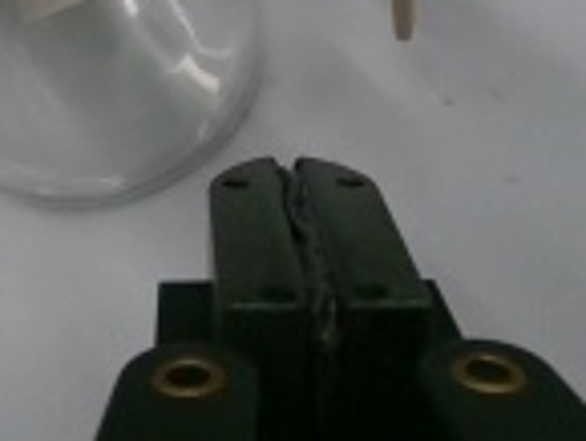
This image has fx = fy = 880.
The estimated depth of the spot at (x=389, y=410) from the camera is 8 centimeters.
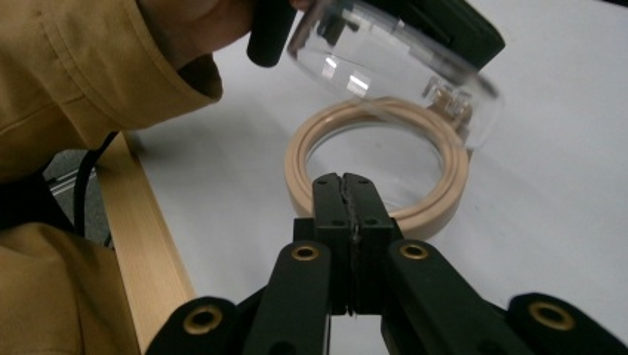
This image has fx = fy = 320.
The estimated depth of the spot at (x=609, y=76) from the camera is 29 centimeters.
